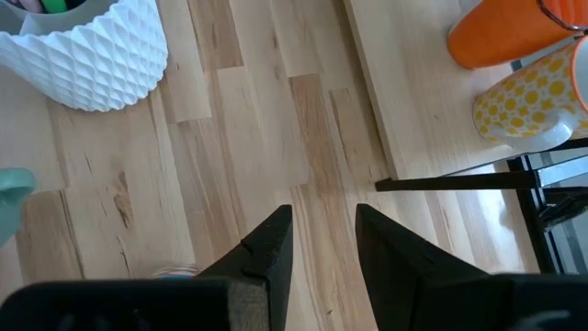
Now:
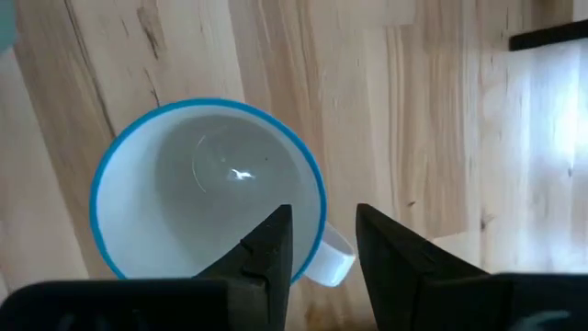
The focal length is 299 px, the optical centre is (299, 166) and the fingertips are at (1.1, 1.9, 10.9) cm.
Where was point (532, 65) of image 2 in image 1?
[395, 200]
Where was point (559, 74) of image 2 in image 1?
[415, 210]
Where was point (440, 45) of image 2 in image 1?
[329, 192]
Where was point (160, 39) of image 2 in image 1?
[129, 215]
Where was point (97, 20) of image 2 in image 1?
[84, 208]
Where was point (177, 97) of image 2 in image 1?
[141, 253]
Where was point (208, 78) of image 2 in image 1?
[164, 236]
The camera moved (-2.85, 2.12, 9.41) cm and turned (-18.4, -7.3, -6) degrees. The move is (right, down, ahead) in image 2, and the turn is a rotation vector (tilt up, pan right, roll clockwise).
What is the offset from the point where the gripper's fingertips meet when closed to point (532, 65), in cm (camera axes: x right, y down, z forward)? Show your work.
Same point in image 1: (395, 200)
Lens distortion: small
With the camera's turn undone = (395, 200) rotated by (18.4, 7.3, 6) degrees = (441, 115)
Disparity in x = 441 − 532 = -91 px
Pixels from centre = 441 − 299 = 142 px
Depth = (focal length × move right − pixels from centre × move ahead) / disparity = (299 × (-2.85) − 142 × 9.41) / (-91) = (-852.15 − 1336.22) / (-91) = -2188.37 / (-91) = 24.0 cm
Right of the camera ≈ 18.9 cm
Down from the camera ≈ -8.3 cm
Offset = (right, down, depth) − fingertips = (18.9, -8.3, 24.0) − (1.1, 1.9, 10.9) = (17.8, -10.2, 13.1) cm
Between the fingers? no
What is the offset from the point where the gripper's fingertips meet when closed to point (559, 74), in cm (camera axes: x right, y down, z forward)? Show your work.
Same point in image 1: (415, 210)
Lens distortion: small
With the camera's turn undone = (415, 210) rotated by (18.4, 7.3, 6) degrees = (461, 128)
Disparity in x = 461 − 559 = -98 px
Pixels from centre = 461 − 299 = 162 px
Depth = (focal length × move right − pixels from centre × move ahead) / disparity = (299 × (-2.85) − 162 × 9.41) / (-98) = (-852.15 − 1524.42) / (-98) = -2376.57 / (-98) = 24.3 cm
Right of the camera ≈ 21.4 cm
Down from the camera ≈ -7.5 cm
Offset = (right, down, depth) − fingertips = (21.4, -7.5, 24.3) − (1.1, 1.9, 10.9) = (20.3, -9.4, 13.4) cm
Between the fingers? no
